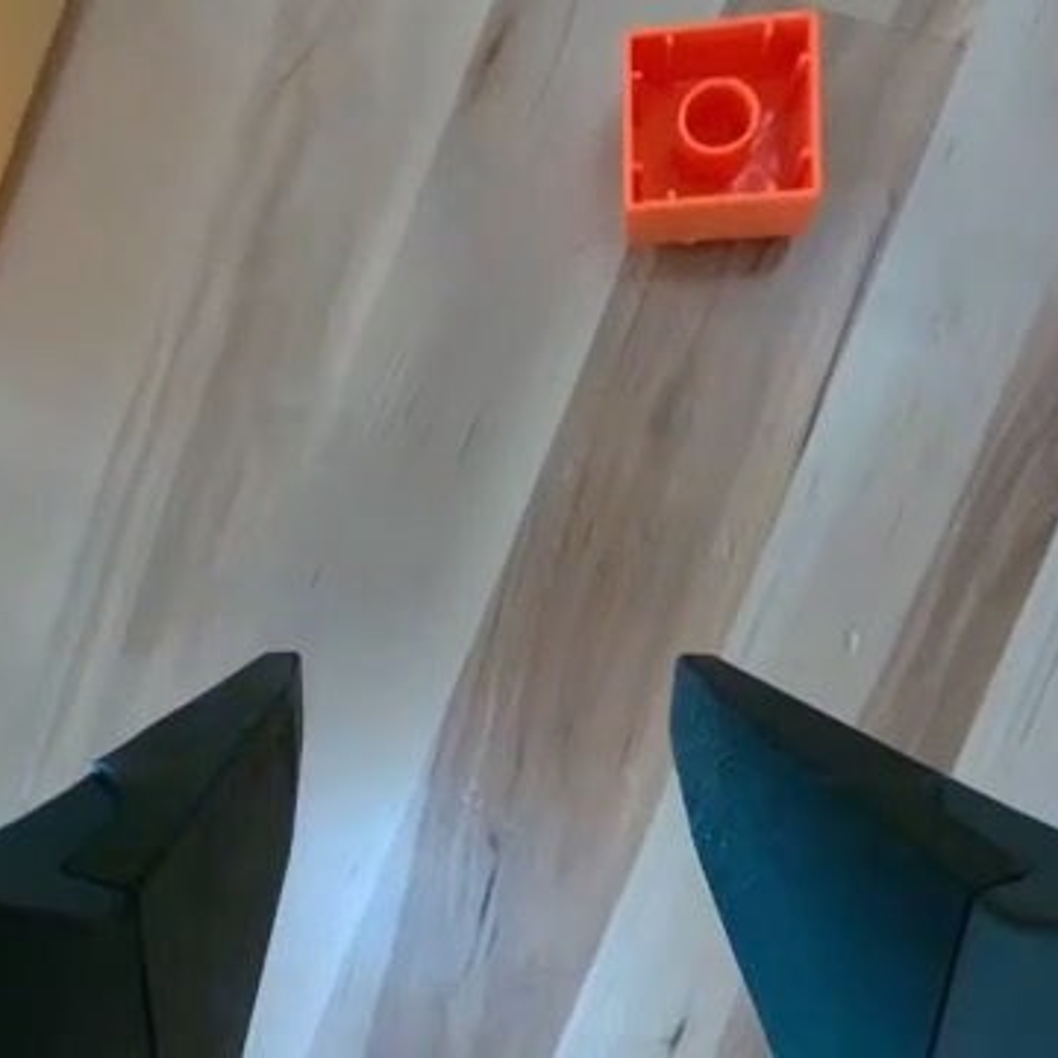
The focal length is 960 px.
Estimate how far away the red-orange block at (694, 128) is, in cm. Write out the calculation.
Real span ≈ 3.2 cm
Edges: (623, 131), (820, 125)
Apparent span = sqrt((820 - 623)^2 + (131 - 125)^2) = 197 px
Depth = focal length * real span / apparent span = 960 * 3.2 / 197 = 15.6 cm
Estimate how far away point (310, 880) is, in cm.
19.4
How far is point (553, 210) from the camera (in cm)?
18.7
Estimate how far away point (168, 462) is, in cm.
20.4
